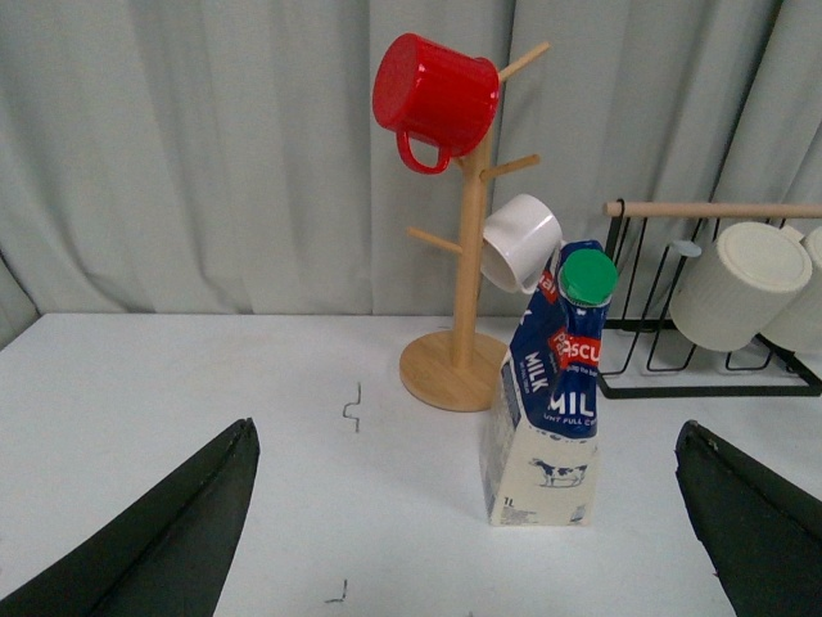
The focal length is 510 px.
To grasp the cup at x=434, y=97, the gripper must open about 8.9 centimetres.
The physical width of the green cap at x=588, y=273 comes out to 2.9 centimetres.
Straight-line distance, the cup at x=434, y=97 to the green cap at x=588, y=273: 16.2 centimetres.
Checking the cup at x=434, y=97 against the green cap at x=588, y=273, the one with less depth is the green cap.
